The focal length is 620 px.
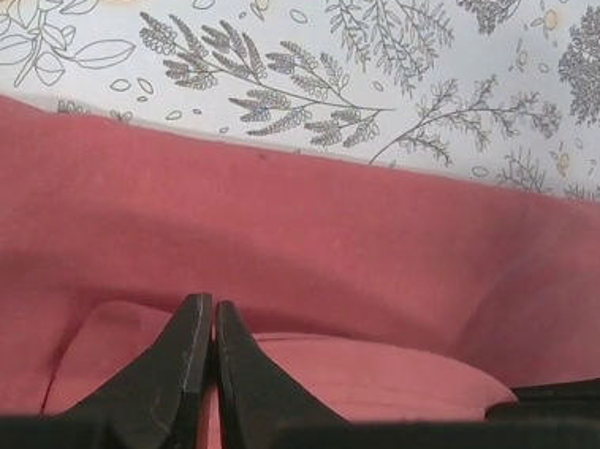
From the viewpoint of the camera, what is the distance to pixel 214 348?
11.2 cm

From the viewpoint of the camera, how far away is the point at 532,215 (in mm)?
318

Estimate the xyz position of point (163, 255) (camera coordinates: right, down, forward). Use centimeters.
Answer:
(-4.7, 1.1, 21.0)

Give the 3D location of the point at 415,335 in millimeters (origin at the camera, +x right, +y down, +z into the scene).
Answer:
(51, 50, 288)

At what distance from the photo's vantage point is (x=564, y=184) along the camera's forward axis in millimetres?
346

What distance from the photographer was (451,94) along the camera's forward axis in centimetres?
28.7

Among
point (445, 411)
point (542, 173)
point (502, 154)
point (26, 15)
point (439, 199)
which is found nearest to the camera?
point (26, 15)

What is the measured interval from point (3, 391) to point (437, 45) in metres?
0.22

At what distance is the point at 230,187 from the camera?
0.22 m

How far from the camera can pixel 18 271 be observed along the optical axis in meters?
0.18

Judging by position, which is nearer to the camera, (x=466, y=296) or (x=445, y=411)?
(x=445, y=411)

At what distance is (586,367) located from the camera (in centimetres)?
35.5

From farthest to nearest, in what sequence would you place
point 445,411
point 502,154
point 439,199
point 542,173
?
1. point 542,173
2. point 502,154
3. point 439,199
4. point 445,411

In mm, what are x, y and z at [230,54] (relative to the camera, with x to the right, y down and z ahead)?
(-25, -60, 220)

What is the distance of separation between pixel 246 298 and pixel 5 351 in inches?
3.54

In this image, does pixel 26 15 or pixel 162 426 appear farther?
pixel 26 15

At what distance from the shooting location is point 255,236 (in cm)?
23.1

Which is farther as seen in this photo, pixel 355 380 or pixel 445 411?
pixel 445 411

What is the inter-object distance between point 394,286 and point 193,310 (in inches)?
6.29

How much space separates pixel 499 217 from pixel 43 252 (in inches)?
8.34

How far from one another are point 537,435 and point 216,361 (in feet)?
0.26

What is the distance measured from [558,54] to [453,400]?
0.589 feet

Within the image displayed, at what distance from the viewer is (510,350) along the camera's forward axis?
12.77 inches
